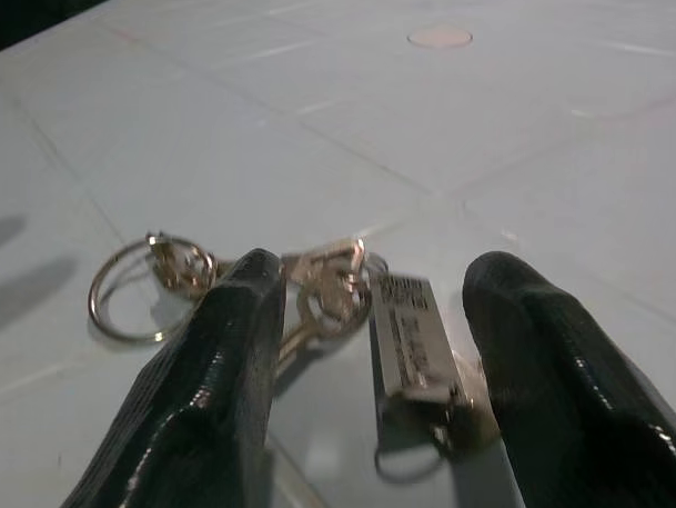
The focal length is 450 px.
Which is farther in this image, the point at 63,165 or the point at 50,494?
the point at 63,165

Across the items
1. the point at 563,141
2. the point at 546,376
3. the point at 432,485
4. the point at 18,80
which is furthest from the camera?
the point at 18,80

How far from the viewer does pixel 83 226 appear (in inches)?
7.06

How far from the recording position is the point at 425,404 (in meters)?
0.094

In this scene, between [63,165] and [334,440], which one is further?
[63,165]

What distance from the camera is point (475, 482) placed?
9.7 cm

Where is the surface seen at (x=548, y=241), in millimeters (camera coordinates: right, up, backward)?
(74, 4, -158)

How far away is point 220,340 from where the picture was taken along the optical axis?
0.067m

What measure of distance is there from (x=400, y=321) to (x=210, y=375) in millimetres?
59

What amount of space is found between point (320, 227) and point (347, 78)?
15.2 cm

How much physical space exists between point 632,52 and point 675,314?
0.231m

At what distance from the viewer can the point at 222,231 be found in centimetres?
17.1

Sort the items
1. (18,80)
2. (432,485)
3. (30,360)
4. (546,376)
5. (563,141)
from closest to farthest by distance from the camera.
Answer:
(546,376), (432,485), (30,360), (563,141), (18,80)

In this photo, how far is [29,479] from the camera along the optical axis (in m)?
0.103

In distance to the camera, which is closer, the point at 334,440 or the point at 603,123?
the point at 334,440

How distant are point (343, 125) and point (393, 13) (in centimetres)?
22.4

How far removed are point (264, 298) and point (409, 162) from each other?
0.459 feet

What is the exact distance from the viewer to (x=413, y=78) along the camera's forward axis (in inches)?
10.93

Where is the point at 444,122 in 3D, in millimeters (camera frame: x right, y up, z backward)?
(54, 67, -229)

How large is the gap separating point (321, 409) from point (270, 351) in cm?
3.5

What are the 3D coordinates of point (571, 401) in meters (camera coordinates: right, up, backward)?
(0.033, -0.021, -0.063)

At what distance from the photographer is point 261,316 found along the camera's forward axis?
0.251 ft

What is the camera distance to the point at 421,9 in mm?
400
